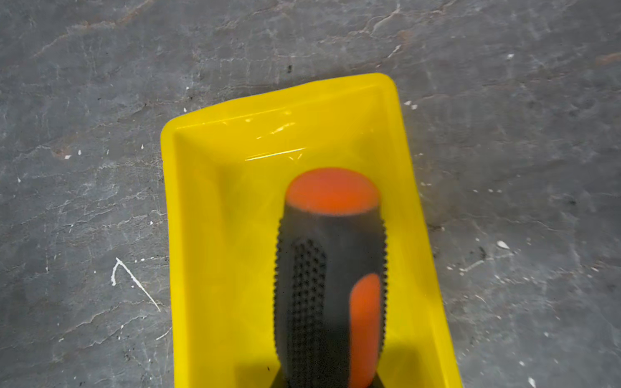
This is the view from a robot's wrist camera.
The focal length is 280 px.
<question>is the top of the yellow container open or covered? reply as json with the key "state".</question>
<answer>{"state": "open"}</answer>
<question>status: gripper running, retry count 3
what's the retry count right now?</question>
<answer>the retry count is 3.</answer>
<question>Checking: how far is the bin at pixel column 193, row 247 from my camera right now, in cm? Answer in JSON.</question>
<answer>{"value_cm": 21.2}</answer>
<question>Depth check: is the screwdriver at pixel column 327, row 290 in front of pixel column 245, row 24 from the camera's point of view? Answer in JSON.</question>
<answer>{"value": true}</answer>
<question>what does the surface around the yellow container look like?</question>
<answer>it's a grey, stone-look surface with pale veins and small white specks.</answer>
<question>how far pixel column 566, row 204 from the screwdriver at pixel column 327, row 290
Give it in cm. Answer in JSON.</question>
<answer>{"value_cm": 28.5}</answer>
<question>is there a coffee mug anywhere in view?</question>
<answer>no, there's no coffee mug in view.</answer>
